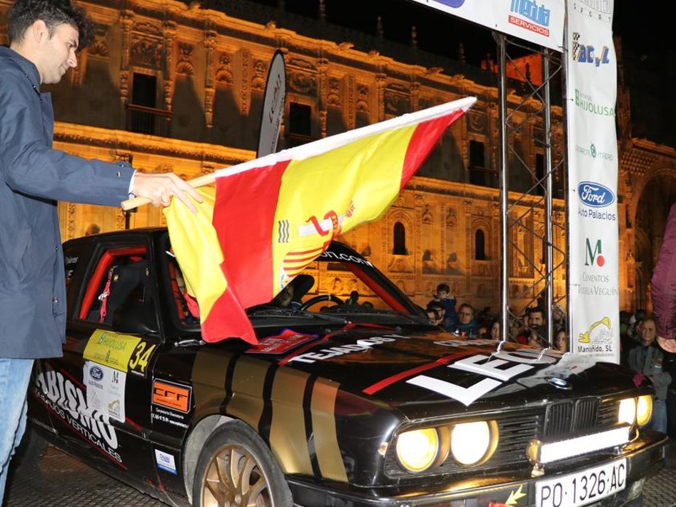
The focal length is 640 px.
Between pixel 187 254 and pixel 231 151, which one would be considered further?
pixel 231 151

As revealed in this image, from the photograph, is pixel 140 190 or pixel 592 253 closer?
pixel 140 190

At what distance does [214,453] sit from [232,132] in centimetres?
2317

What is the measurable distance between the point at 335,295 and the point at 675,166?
39.9m

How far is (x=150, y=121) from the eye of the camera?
2361 cm

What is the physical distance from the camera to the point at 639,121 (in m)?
39.3

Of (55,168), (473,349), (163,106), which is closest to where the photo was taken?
(55,168)

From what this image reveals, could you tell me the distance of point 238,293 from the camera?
8.74 ft

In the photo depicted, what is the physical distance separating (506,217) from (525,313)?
4940mm

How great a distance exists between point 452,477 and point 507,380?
0.49 meters

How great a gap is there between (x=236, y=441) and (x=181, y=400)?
1.58 feet

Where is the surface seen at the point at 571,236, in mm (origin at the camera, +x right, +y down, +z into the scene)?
(2129, -160, 5734)

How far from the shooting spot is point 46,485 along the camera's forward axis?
14.8 feet

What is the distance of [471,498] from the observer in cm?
230

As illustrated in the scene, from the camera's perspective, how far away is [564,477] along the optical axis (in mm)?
2543

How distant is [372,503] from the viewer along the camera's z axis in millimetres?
2184

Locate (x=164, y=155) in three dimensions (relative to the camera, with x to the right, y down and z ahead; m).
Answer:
(-6.28, -3.56, 23.27)

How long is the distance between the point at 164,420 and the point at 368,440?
1329 mm

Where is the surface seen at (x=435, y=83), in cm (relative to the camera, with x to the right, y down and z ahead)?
(483, -840, 3120)

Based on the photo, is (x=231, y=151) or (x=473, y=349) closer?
(x=473, y=349)

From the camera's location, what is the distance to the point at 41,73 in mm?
2454

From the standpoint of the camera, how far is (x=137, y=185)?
2.15 metres

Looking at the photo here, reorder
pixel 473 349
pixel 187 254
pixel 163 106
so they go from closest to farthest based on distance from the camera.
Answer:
pixel 187 254 → pixel 473 349 → pixel 163 106
